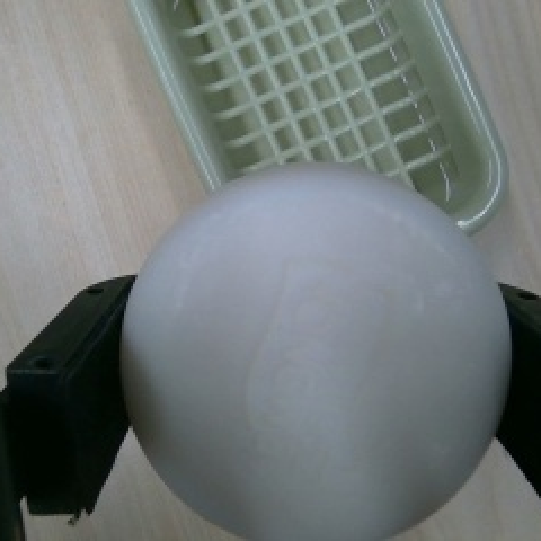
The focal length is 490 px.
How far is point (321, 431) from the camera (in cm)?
6.9
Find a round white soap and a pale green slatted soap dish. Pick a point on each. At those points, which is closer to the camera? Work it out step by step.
Round white soap: at (316, 332), depth ≈ 6.9 cm
Pale green slatted soap dish: at (305, 80), depth ≈ 16.0 cm
Comparison: 6.9 < 16.0
Answer: round white soap
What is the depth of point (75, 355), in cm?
6.8
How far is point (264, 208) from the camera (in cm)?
7.1
